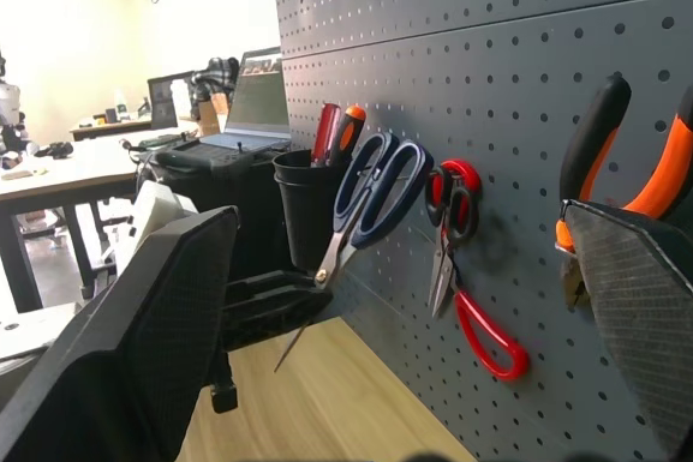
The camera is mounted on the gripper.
On which side should I place a label so it sits over the red handle, right or left? right
Rotating the image by a half turn, which half holds the red handle, right or left? left
